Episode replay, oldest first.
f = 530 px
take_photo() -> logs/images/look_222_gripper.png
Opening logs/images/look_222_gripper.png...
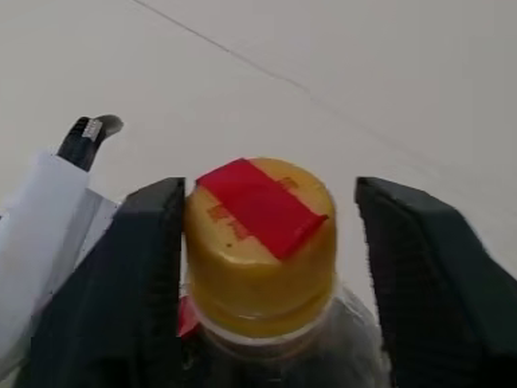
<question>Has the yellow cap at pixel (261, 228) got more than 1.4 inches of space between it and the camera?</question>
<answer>yep</answer>
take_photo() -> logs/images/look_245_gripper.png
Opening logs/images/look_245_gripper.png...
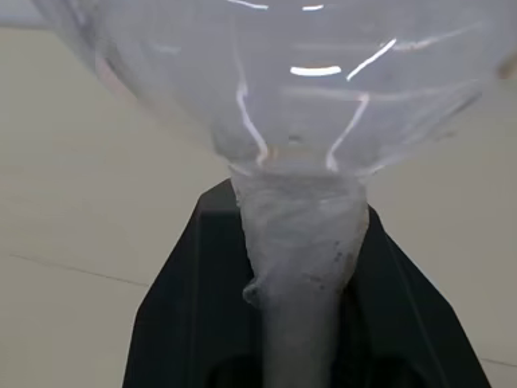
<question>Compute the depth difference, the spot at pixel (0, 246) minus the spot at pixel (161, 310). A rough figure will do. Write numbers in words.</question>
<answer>nine inches</answer>
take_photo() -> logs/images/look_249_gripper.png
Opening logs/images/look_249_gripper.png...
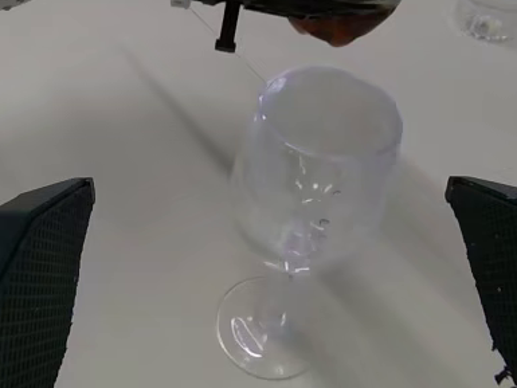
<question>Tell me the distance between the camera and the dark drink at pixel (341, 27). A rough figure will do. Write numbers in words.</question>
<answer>eleven inches</answer>
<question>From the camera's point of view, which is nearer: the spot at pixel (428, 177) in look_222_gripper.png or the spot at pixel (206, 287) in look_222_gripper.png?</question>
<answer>the spot at pixel (206, 287) in look_222_gripper.png</answer>
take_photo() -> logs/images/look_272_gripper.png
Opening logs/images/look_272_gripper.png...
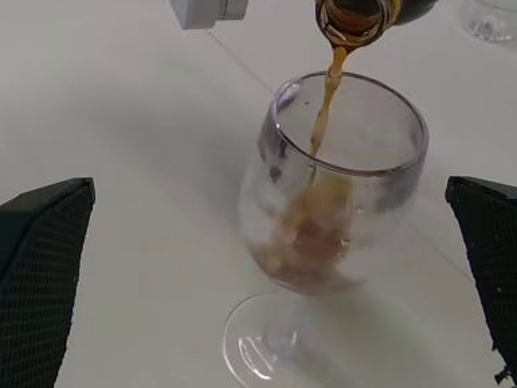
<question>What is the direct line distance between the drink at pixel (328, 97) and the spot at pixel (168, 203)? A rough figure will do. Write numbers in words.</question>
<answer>eight inches</answer>
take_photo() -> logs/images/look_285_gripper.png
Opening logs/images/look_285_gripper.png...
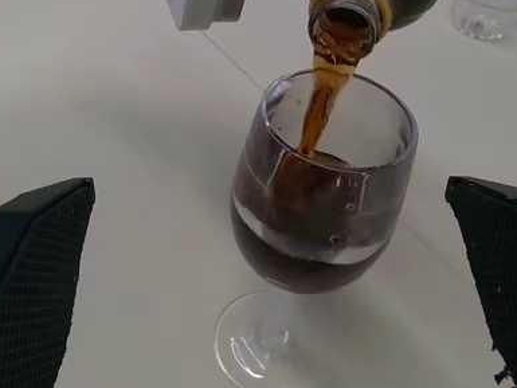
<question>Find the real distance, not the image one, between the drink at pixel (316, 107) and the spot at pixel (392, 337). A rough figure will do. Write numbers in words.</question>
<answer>seven inches</answer>
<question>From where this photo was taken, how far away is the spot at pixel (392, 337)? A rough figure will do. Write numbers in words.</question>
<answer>thirteen inches</answer>
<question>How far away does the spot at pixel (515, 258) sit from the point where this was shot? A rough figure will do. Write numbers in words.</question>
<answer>three inches</answer>
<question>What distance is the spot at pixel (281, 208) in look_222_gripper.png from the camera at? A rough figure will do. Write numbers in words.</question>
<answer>four inches</answer>
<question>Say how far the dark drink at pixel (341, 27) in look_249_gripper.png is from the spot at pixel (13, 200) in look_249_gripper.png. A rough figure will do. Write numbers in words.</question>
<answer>nine inches</answer>
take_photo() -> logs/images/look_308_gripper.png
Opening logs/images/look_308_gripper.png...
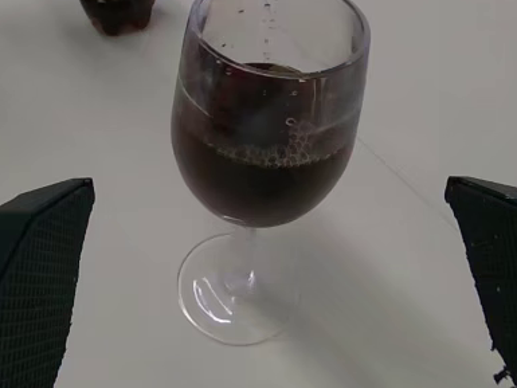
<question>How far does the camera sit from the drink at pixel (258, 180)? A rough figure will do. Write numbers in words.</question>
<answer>seven inches</answer>
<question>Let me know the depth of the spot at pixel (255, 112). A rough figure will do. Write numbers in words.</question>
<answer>seven inches</answer>
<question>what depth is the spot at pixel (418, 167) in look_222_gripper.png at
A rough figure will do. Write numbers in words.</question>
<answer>thirteen inches</answer>
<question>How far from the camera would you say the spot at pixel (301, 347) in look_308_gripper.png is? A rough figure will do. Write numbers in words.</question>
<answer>twelve inches</answer>
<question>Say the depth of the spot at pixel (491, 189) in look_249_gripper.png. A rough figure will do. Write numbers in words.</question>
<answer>four inches</answer>
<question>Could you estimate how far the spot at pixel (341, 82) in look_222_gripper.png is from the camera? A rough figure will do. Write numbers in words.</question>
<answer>sixteen inches</answer>
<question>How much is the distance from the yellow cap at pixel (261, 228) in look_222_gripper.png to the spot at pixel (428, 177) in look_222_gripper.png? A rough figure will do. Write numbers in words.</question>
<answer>ten inches</answer>
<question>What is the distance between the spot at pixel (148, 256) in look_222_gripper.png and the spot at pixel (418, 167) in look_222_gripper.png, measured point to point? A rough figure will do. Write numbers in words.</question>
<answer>eleven inches</answer>
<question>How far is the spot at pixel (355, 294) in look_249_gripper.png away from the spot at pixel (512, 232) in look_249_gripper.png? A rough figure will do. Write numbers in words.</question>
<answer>eleven inches</answer>
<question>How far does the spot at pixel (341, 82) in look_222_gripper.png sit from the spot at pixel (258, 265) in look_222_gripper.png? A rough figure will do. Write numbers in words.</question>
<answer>thirteen inches</answer>
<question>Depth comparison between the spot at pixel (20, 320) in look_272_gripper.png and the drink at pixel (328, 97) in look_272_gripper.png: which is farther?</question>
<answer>the drink at pixel (328, 97) in look_272_gripper.png</answer>
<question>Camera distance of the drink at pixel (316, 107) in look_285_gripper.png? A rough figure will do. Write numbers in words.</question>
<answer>eight inches</answer>
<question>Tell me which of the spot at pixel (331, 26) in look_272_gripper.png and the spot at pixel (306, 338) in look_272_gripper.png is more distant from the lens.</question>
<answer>the spot at pixel (306, 338) in look_272_gripper.png</answer>
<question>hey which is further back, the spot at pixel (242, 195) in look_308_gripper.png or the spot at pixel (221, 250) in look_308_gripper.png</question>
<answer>the spot at pixel (221, 250) in look_308_gripper.png</answer>
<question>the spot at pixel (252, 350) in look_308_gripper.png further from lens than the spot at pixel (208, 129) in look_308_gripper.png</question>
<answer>yep</answer>
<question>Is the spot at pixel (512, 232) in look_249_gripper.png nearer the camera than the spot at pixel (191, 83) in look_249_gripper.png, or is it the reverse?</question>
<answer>the spot at pixel (512, 232) in look_249_gripper.png</answer>
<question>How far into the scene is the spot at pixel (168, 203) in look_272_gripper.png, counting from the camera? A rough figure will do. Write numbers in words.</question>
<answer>fifteen inches</answer>
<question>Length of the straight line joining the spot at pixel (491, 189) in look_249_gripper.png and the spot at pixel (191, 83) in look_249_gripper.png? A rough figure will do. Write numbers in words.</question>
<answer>sixteen inches</answer>
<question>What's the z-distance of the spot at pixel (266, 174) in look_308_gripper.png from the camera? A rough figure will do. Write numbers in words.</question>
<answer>seven inches</answer>
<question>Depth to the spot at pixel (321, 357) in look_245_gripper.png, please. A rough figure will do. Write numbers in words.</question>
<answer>three inches</answer>
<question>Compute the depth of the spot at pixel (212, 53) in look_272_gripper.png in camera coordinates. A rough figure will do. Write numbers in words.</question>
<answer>twenty-one inches</answer>
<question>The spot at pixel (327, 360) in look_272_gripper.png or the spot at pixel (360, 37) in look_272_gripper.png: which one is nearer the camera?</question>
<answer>the spot at pixel (360, 37) in look_272_gripper.png</answer>
